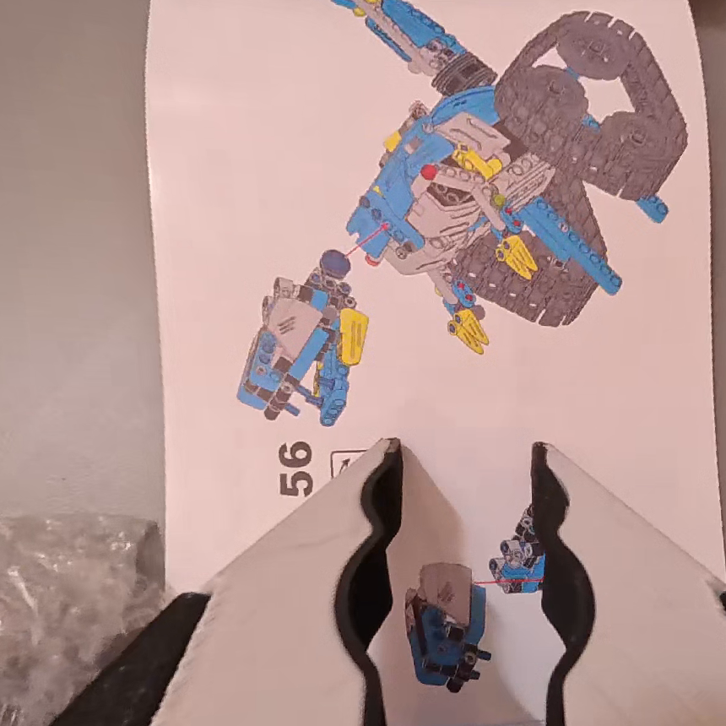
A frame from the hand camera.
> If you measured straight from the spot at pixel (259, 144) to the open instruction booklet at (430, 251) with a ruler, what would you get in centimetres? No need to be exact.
5 cm.
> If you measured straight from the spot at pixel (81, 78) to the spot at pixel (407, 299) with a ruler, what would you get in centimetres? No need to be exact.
9 cm.
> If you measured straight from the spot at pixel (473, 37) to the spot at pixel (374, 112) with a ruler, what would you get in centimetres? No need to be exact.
3 cm.
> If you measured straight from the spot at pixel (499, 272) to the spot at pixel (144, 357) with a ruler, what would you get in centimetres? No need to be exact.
8 cm.
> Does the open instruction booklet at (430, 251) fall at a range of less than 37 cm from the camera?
Yep.
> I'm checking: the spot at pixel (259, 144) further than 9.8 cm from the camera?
Yep.
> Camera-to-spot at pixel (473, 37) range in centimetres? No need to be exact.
19 cm.
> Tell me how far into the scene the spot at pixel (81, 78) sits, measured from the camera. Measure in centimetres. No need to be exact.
20 cm.
